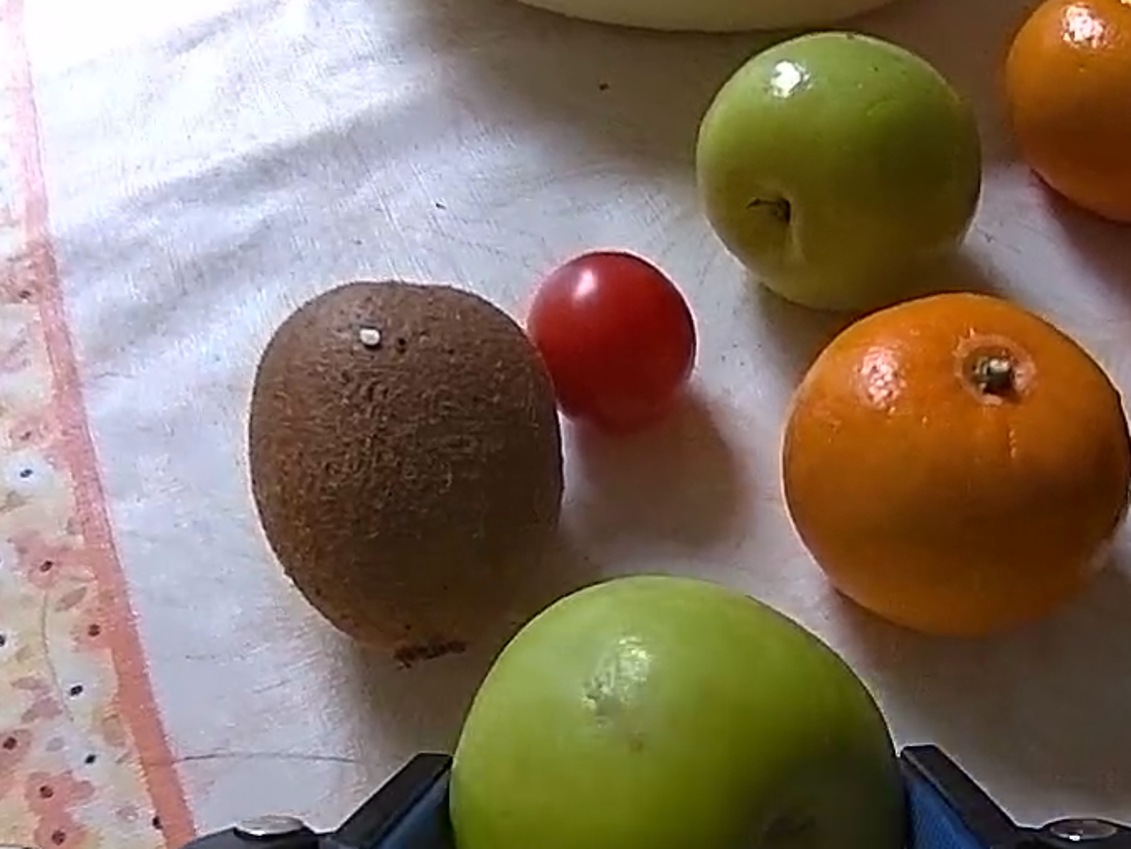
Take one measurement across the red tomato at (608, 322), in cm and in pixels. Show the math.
Physical span ≈ 3.3 cm
Endpoints: (580, 256), (652, 423)
Apparent span = sqrt((652 - 580)^2 + (423 - 256)^2) = 182 px
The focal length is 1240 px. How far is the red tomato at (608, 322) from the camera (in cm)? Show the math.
Depth = focal length * physical span / apparent span = 1240 * 3.3 / 182 = 22.5 cm
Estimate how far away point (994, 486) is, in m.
0.18
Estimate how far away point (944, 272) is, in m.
0.26
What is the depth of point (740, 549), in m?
0.22
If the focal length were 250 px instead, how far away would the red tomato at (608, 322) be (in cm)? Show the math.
Depth = focal length * physical span / apparent span = 250 * 3.3 / 182 = 4.5 cm
